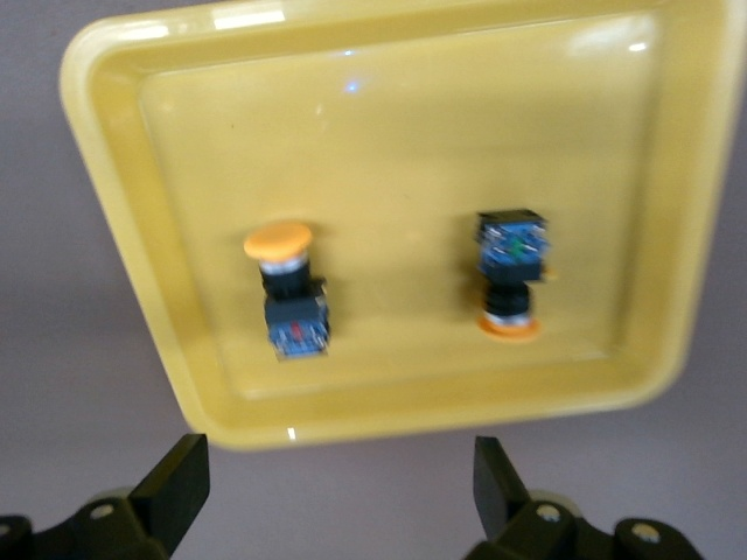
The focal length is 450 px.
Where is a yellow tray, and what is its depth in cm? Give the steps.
Pixel: (396, 152)
Edge pixels: (110, 225), (712, 225)
Apparent size = 712 − 110 = 602 px
Physical size ≈ 33.9 cm
Distance = focal length × physical size / apparent size = 450 × 33.9 / 602 = 25.3 cm
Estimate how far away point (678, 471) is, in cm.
38.0
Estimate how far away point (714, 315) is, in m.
0.32
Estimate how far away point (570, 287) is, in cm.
30.4
